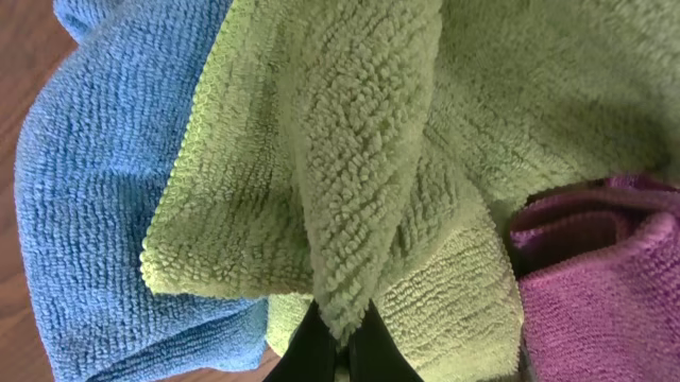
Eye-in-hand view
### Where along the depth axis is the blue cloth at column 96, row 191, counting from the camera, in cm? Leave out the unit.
10.9

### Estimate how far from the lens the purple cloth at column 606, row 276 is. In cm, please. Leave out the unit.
10.3

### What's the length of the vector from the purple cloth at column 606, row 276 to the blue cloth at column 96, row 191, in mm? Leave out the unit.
160

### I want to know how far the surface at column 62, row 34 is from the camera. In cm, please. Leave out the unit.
16.8

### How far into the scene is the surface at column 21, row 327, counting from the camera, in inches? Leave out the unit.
8.6

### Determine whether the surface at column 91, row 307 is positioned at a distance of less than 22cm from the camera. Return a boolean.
true

